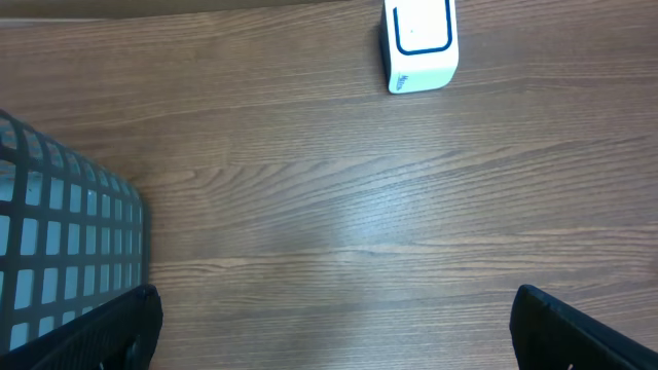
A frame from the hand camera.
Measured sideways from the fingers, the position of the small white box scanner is 0.111 m right.
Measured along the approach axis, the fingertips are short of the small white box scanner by 0.405 m.
